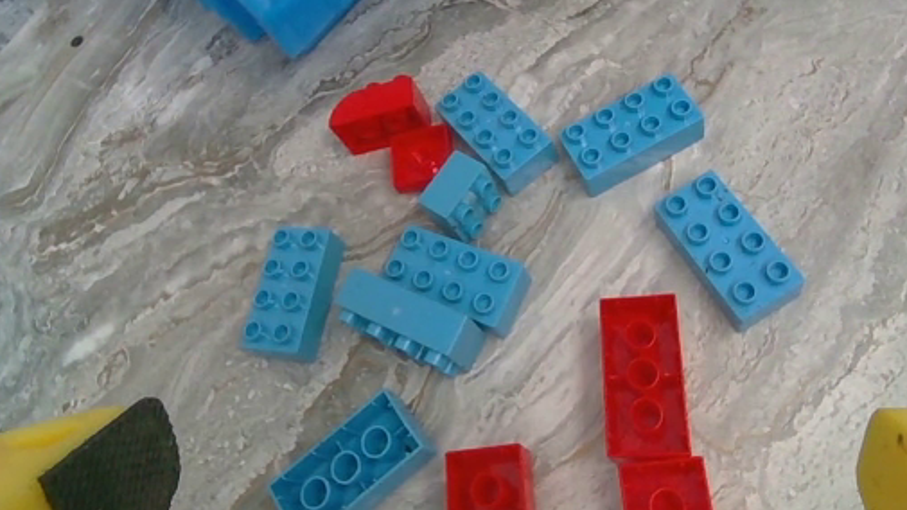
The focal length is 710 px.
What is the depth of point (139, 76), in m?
0.475
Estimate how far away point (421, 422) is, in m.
0.314
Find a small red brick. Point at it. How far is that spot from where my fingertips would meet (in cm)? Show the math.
Where the fingertips would meet: at (508, 449), depth ≈ 9.3 cm
Small red brick: at (491, 489), depth ≈ 27.5 cm
Ahead = object depth − fingertip depth = 27.5 − 9.3 = 18.2 cm
Right of the fingertips ≈ -0.4 cm
Down from the fingertips ≈ 8.4 cm
Distance = √(ahead² + right² + down²) = √(18.2² + (-0.4)² + 8.4²) = 20.0 cm
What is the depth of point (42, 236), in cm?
42.9
